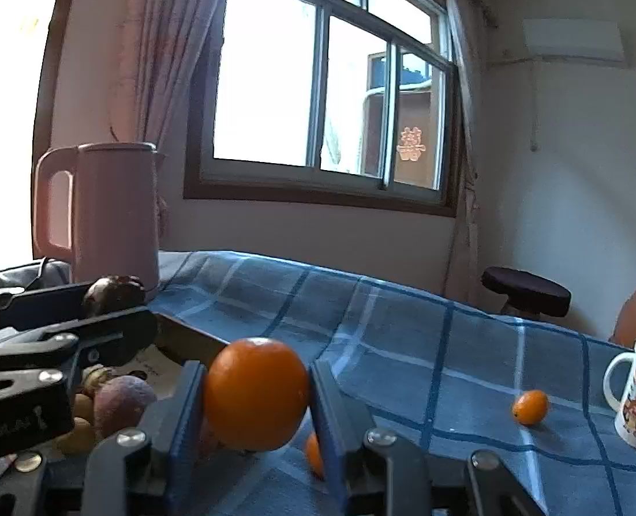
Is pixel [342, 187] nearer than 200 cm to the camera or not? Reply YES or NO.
YES
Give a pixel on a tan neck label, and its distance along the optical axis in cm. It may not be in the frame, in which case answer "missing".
missing
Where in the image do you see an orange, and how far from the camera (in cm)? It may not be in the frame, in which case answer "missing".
[257, 394], 9.8 cm
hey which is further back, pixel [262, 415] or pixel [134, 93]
pixel [134, 93]
